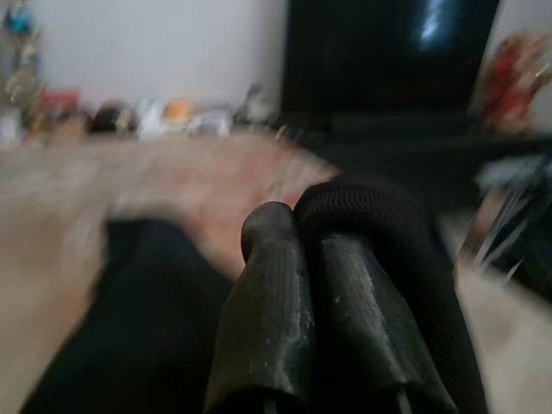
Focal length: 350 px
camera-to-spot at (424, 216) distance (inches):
3.3
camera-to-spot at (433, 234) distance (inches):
3.3
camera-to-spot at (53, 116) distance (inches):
36.8
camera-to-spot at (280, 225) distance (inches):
3.3
